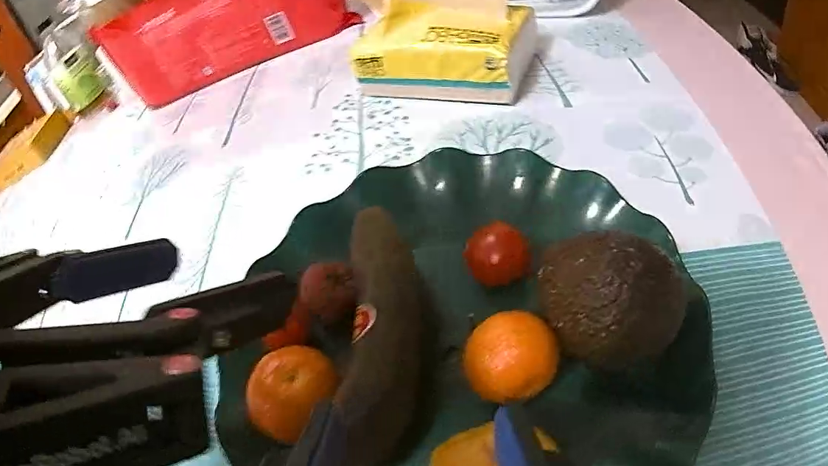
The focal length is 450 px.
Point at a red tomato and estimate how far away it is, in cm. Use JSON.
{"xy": [495, 252], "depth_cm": 21.0}
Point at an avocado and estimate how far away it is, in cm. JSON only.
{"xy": [612, 297], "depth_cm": 15.6}
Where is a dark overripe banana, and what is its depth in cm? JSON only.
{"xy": [385, 349], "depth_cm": 18.2}
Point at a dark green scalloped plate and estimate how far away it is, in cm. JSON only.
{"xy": [488, 180], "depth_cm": 25.1}
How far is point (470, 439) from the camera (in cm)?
14.9
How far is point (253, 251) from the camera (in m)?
0.288
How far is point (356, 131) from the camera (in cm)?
33.5
